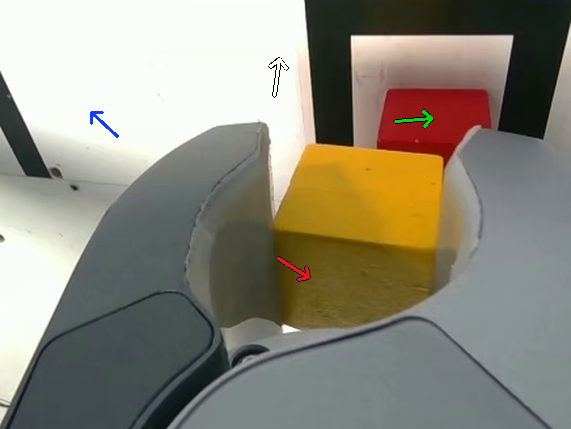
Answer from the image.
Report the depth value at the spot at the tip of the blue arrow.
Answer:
10 inches
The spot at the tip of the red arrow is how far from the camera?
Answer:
5 inches
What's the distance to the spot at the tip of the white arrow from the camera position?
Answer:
9 inches
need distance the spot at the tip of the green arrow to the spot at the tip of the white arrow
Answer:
3 inches
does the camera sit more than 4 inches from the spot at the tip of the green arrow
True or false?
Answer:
true
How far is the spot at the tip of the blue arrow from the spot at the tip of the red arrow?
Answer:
8 inches
